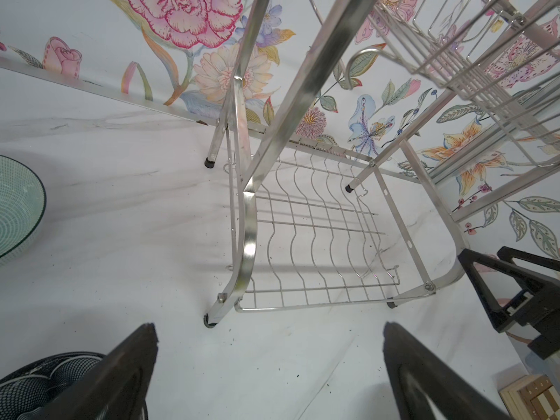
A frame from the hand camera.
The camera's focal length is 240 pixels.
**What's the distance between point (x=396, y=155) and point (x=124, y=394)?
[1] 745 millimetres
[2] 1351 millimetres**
[1]

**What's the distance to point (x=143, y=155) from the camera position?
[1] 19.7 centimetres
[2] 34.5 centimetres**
[2]

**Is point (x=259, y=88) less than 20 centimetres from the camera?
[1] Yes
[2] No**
[2]

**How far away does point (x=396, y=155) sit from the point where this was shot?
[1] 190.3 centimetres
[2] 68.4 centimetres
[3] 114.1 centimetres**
[2]

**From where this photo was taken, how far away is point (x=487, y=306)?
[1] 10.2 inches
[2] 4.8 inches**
[1]

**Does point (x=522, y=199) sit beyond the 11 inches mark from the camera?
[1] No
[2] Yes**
[2]

